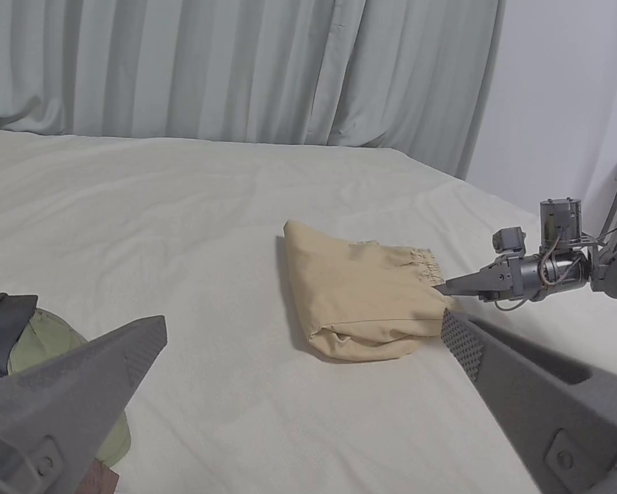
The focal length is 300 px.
When the spot at (241,72) and the spot at (487,24) are compared by camera distance, the farther is the spot at (487,24).
Between the spot at (507,42) and the spot at (351,249), the one closer to the camera is the spot at (351,249).
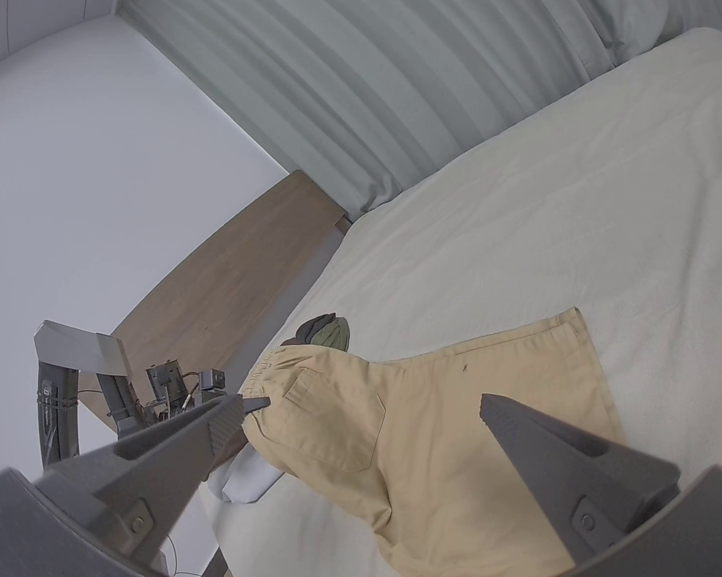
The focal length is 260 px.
When the spot at (421,269) and the spot at (301,150) are compared by camera distance, the farther is the spot at (301,150).
Between the spot at (194,221) and the spot at (426,235), the one closer to the camera is the spot at (426,235).
